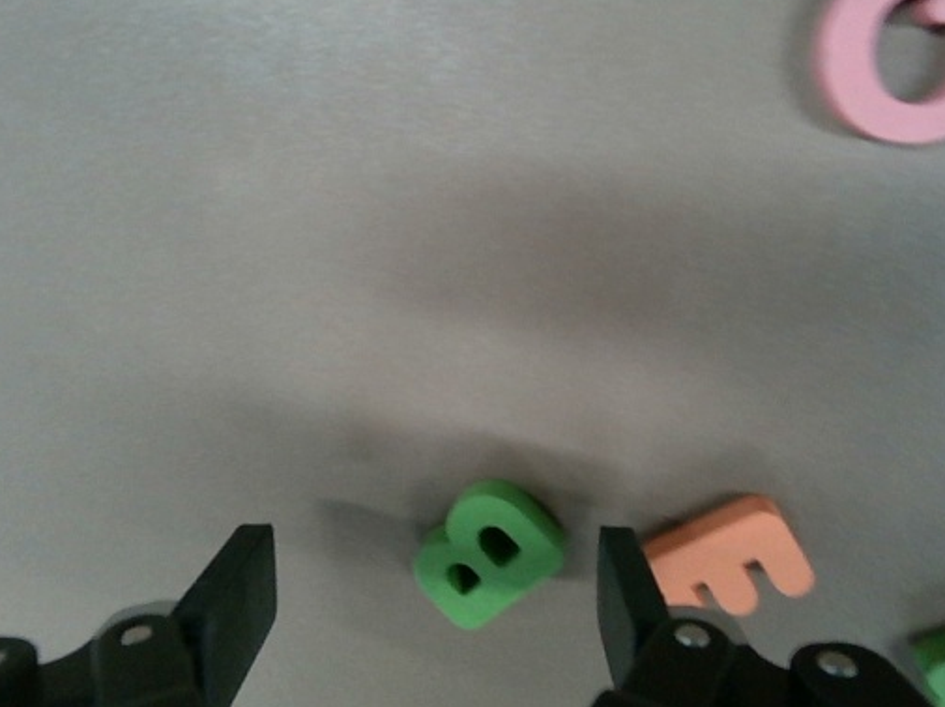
**To switch this shot from landscape to portrait, suppose you rotate it a quarter turn to the left, counterclockwise. Would the orange letter at (732, 552) then sit above or below the pink letter at (927, 34)?**
below

**If the camera turned toward the orange letter at (732, 552) and badly overshot, from which edge of the view would the orange letter at (732, 552) leave, right or left?**
left

**If this image loads line by line from the top down, which of the pink letter at (927, 34) or the orange letter at (732, 552) appears on screen first?**
the pink letter

